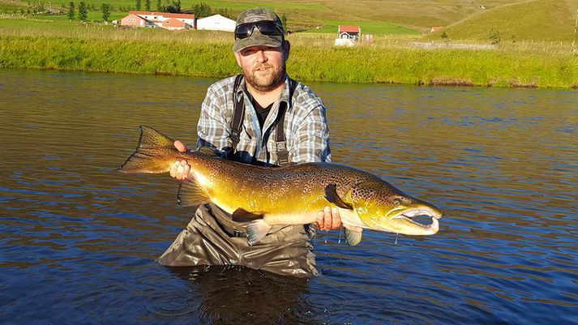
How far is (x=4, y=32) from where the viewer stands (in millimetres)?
28562

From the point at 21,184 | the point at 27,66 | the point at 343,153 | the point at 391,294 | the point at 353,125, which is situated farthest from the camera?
the point at 27,66

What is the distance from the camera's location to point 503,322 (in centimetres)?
462

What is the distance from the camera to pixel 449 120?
16266 mm

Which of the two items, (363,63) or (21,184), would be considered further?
(363,63)

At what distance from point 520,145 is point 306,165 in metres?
9.94

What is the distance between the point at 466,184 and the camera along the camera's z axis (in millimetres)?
9125

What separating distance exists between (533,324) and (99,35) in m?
27.6

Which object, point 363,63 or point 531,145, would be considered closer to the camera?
point 531,145

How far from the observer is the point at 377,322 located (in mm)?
4500

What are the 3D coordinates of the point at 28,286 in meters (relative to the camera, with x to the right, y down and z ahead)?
(-1.99, 0.95, 4.74)

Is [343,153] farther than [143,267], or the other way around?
[343,153]

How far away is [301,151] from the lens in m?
4.55

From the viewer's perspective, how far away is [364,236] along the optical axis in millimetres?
6555

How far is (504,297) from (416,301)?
2.58 feet

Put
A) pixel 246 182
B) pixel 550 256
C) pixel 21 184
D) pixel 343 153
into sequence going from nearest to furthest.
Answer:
pixel 246 182 → pixel 550 256 → pixel 21 184 → pixel 343 153

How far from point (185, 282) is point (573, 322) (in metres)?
2.99

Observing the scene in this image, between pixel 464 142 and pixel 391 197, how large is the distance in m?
9.88

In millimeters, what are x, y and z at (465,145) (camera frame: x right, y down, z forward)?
(3595, -346, 12617)

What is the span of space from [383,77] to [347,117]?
12.3m

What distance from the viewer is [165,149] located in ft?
14.1

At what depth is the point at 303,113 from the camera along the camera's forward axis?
182 inches

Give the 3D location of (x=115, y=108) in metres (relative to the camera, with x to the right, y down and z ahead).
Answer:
(-4.37, -1.37, 15.63)
